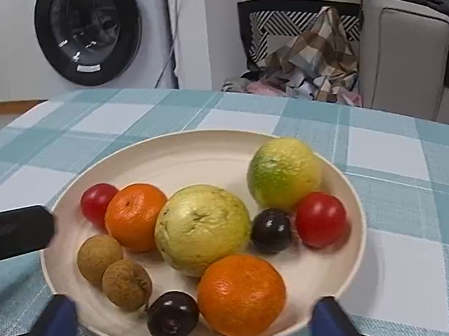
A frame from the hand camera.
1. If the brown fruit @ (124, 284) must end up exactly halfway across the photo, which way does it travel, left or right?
right
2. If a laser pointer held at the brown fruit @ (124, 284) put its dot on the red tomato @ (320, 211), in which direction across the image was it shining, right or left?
right
